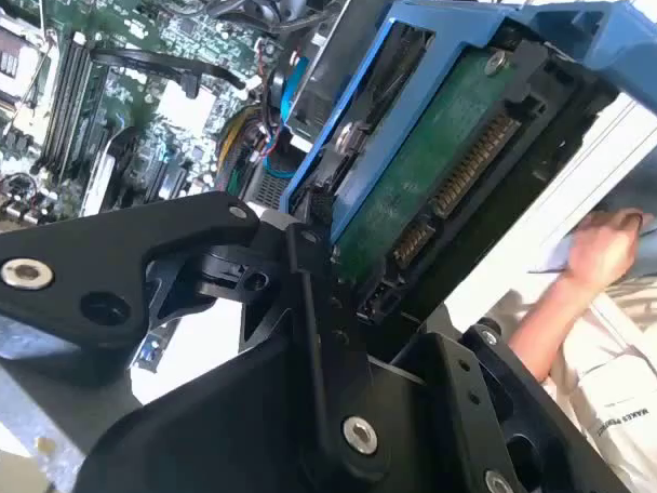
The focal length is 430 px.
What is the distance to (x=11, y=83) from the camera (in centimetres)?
40.2

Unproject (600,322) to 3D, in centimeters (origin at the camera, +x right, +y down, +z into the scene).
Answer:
(43.0, 12.1, 66.9)

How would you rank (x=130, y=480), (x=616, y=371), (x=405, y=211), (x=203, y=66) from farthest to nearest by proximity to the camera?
(x=616, y=371), (x=203, y=66), (x=405, y=211), (x=130, y=480)

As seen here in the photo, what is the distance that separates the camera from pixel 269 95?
1.141 feet

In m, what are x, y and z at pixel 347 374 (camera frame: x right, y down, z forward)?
(0.003, 0.022, 0.074)

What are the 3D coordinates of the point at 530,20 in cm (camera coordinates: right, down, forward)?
(4.3, -4.8, 8.9)

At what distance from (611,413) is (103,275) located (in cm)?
71.9

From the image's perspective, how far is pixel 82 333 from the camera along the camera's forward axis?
5.9 centimetres

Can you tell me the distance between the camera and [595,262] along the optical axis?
2.185 ft

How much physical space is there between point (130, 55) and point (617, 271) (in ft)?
2.343

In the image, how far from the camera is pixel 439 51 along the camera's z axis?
117 mm

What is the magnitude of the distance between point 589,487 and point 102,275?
97 millimetres

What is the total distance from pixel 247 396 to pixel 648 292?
2.731 ft

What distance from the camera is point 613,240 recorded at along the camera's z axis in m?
0.648

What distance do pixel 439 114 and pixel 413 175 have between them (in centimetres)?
1.7

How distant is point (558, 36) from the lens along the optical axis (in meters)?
0.086

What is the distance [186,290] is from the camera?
0.332ft

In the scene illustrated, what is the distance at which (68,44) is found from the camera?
382mm

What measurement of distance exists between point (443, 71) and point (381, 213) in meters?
0.040

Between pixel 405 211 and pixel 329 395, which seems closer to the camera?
pixel 329 395

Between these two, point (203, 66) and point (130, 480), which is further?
point (203, 66)

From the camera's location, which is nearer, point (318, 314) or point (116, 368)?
point (116, 368)

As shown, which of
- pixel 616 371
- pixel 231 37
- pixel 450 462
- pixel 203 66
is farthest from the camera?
pixel 616 371
